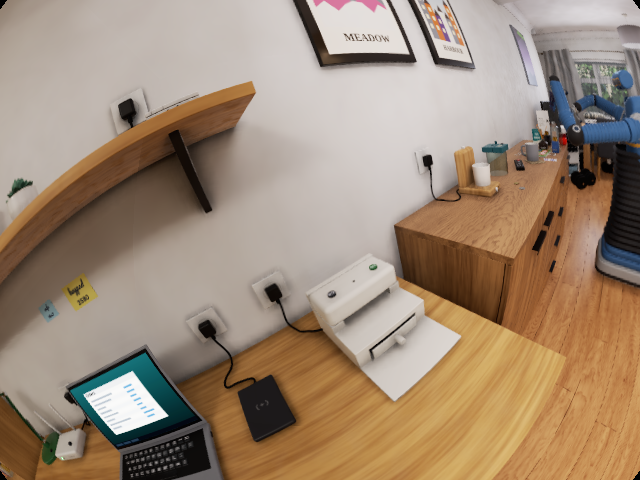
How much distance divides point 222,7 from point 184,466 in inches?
42.13

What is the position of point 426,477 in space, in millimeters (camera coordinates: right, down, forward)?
(161, 359, 203)

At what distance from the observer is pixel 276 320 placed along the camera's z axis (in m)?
0.640

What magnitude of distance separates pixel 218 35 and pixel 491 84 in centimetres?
149.6

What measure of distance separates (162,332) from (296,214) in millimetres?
475

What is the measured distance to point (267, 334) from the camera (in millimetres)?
636

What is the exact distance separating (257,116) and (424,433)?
2.378 ft

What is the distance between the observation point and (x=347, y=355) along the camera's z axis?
48.8 cm

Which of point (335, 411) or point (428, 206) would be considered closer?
point (335, 411)

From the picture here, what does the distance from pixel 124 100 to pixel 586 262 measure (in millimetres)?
2609

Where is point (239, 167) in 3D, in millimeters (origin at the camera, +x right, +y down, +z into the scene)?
(-184, -166, 506)

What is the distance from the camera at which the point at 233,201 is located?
1.699ft

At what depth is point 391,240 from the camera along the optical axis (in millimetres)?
777

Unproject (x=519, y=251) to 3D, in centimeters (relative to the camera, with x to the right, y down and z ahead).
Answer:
(47.2, 2.7, 42.3)

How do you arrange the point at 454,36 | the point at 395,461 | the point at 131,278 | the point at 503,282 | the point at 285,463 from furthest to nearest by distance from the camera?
the point at 454,36 > the point at 503,282 > the point at 131,278 > the point at 285,463 > the point at 395,461

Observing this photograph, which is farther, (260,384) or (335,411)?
(260,384)

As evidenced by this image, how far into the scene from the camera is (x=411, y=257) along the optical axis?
0.753 meters

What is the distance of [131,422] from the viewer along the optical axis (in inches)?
12.24

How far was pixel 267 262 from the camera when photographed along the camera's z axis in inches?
23.25

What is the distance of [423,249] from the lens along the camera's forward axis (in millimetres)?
682

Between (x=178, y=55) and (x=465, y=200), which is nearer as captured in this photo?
(x=178, y=55)

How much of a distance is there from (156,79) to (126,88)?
0.248 ft

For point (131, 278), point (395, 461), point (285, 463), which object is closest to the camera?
point (395, 461)
